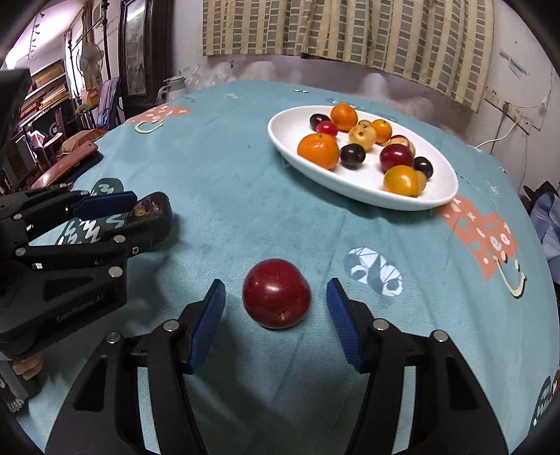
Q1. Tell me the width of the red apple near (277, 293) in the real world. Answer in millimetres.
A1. 36

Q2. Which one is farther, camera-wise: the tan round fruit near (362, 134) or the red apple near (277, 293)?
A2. tan round fruit

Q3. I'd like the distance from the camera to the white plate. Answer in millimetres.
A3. 279

